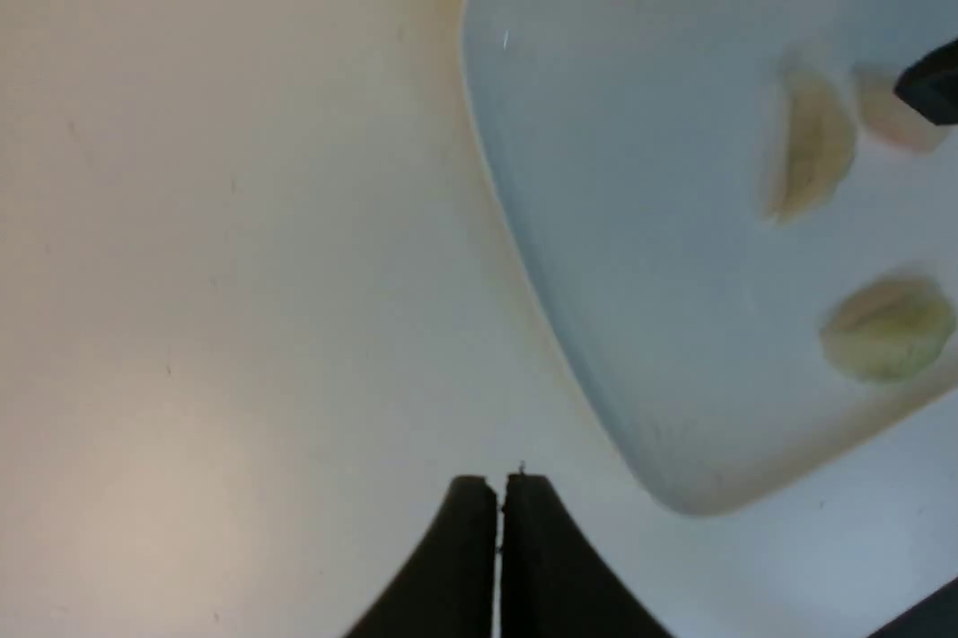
Considering the gripper fingers open to 3 inches, is the greenish dumpling narrow enough to fit between them? Write 1 for yes and 0 for no.
1

Toward which side of the image, left or right, must the plate at (625, 269) move to be horizontally centred?
left

right or left: where does the plate at (625, 269) have to go to get to the greenish dumpling?
right

